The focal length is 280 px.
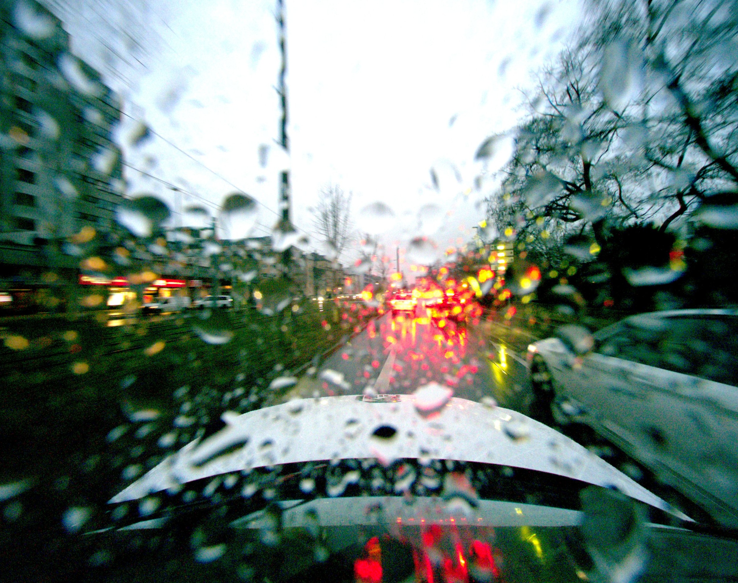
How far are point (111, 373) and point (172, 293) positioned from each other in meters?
51.8

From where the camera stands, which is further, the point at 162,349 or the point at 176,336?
the point at 176,336

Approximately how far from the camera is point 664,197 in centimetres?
944

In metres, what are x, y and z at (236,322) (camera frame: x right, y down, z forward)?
(-7.51, 1.73, 15.02)

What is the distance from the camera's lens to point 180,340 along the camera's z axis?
8.80 metres

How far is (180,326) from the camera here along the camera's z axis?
13328 millimetres

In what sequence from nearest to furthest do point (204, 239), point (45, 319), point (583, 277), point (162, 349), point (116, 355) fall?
point (116, 355), point (162, 349), point (583, 277), point (204, 239), point (45, 319)

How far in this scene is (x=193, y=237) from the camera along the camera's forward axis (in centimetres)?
2180

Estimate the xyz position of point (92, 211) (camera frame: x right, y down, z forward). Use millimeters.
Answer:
(-3158, -866, 3095)

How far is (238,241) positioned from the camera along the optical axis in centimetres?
2454

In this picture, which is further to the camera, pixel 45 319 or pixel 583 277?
pixel 45 319

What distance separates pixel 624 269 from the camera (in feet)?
36.4

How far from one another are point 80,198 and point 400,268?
47142mm

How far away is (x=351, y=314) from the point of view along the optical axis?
18.4 m

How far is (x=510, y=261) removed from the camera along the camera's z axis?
2266 cm

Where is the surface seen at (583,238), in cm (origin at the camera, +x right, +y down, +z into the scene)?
(1783, -430, 2350)

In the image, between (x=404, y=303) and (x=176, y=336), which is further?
(x=404, y=303)

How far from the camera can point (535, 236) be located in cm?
2131

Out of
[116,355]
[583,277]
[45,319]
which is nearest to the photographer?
[116,355]

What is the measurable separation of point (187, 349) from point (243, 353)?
6.47ft

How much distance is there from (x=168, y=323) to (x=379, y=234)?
15632 mm

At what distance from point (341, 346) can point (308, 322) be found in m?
6.49

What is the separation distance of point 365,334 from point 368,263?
44.5ft
